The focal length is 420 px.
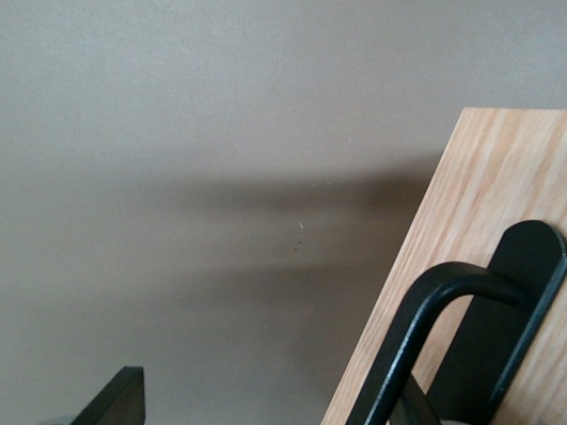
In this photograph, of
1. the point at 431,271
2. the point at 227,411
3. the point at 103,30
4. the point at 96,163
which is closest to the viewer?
the point at 431,271

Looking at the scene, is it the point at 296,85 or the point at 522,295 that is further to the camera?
the point at 296,85

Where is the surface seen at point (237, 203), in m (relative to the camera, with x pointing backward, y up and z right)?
(-0.364, 0.008, -0.040)

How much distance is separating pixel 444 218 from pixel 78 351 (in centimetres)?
34.8

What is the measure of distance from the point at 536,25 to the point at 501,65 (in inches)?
1.74

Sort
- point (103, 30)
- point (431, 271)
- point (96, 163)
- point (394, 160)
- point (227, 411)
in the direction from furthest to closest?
point (227, 411), point (394, 160), point (96, 163), point (103, 30), point (431, 271)

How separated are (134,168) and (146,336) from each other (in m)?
0.157

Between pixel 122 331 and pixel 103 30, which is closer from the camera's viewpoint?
pixel 103 30

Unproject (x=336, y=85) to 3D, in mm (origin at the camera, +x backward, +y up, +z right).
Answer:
(-350, 107, 45)

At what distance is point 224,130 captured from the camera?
1.140 feet

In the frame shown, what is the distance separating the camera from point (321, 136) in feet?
1.177

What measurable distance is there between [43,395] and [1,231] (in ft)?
0.530

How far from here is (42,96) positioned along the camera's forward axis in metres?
0.324

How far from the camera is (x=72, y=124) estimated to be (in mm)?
331

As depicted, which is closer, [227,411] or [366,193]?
[366,193]

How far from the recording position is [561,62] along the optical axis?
0.370m

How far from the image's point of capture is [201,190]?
358mm

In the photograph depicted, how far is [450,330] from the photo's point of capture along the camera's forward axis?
0.161m

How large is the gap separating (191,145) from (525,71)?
304 mm

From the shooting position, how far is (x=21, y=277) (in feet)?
1.168

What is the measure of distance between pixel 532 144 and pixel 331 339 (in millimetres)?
301

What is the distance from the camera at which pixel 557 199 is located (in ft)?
0.460

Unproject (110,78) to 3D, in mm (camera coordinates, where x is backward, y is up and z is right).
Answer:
(-327, 104, -135)
